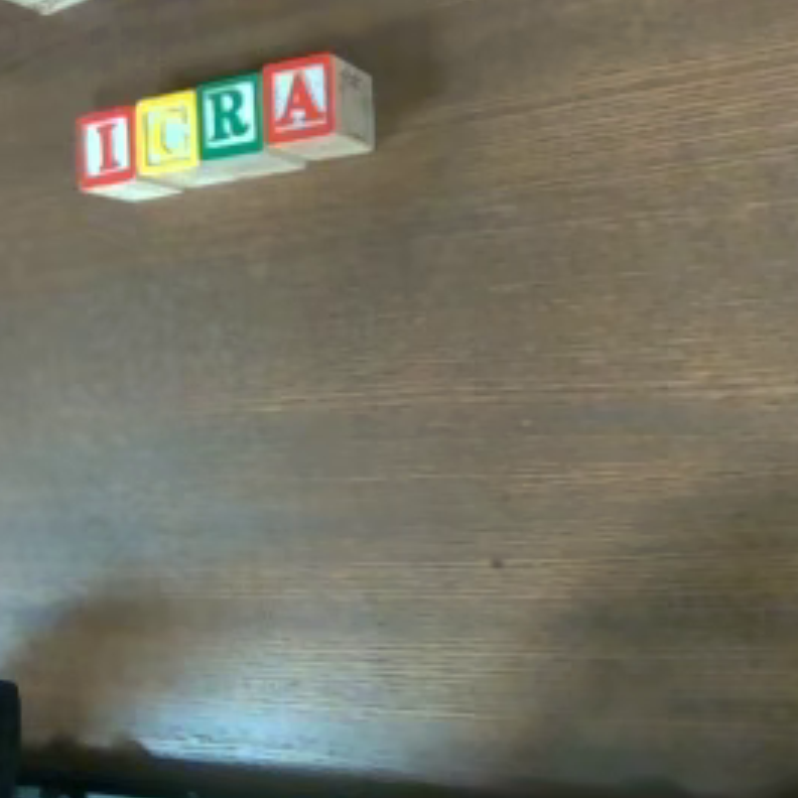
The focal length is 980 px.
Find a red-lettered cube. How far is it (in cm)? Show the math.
Pixel: (107, 134)
Edges: (112, 109), (130, 201)
Size in pixels = √((130 - 112)² + (201 - 109)²) = 94 px
Real size ≈ 3.7 cm
Depth = focal length · real size / size in pixels = 980 · 3.7 / 94 = 38.6 cm
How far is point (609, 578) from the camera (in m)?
0.34
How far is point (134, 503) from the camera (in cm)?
42.3
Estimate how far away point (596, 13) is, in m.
0.34
